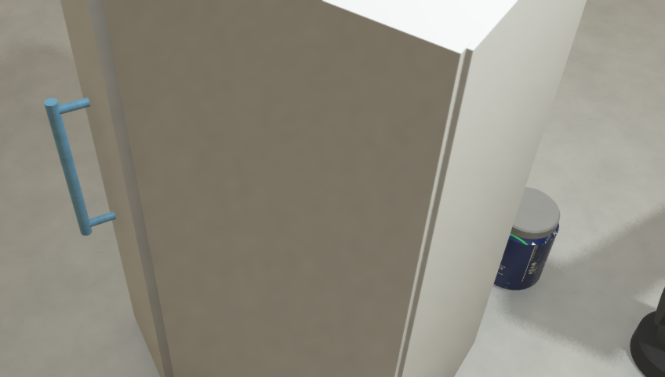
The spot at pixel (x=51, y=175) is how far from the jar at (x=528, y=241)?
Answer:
Roughly 26.3 in in a straight line.
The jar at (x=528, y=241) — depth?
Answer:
About 35.6 in.
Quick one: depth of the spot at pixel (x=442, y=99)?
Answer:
It's about 14.9 in away.
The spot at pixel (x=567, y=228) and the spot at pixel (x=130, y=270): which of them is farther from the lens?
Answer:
The spot at pixel (x=567, y=228) is farther.
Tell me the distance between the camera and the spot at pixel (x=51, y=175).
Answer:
Somewhere near 42.5 in.
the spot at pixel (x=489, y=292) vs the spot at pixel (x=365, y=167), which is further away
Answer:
The spot at pixel (x=489, y=292), it's more distant.
